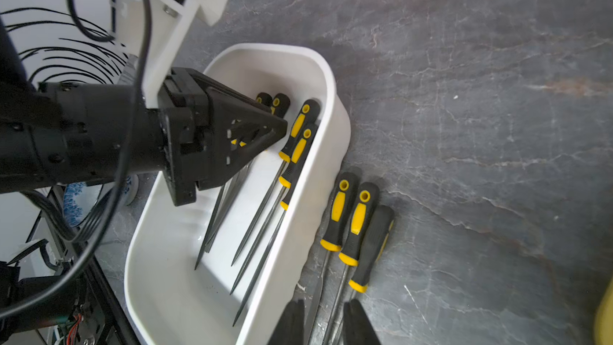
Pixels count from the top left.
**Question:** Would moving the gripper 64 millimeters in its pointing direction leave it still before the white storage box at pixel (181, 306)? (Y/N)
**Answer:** Y.

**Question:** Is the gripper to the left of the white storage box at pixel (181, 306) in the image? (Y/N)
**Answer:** N.

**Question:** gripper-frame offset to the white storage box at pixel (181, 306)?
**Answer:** Left 129 millimeters, down 113 millimeters, forward 85 millimeters.

